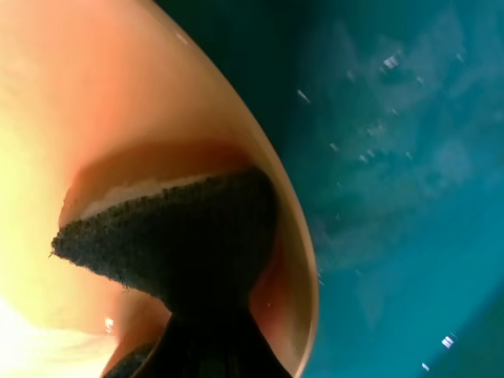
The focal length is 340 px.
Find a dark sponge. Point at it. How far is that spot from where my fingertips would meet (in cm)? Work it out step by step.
Where the fingertips would meet: at (210, 312), depth ≈ 9.5 cm
Dark sponge: at (177, 243), depth ≈ 7.8 cm
Forward = object depth − fingertip depth = 7.8 − 9.5 = -1.7 cm
Right of the fingertips ≈ -0.7 cm
Down from the fingertips ≈ -2.2 cm
Straight-line distance = √(forward² + right² + down²) = √((-1.7)² + (-0.7)² + (-2.2)²) = 2.9 cm
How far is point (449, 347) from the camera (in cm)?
11.4
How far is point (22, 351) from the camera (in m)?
0.12
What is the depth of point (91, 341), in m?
0.12
